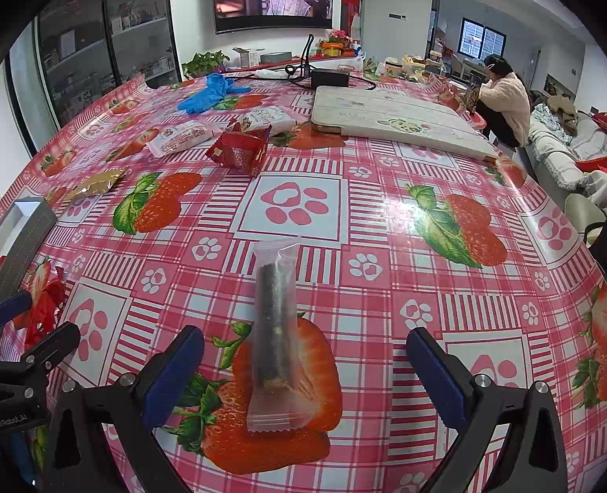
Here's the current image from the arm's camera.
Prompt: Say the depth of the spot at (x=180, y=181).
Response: 193 millimeters.

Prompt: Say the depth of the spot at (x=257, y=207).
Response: 167 millimeters.

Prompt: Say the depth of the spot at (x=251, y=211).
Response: 165 millimeters.

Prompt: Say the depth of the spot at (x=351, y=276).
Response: 133 millimeters.

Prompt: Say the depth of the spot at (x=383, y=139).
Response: 240 millimeters.

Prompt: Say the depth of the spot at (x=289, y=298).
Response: 114 millimeters.

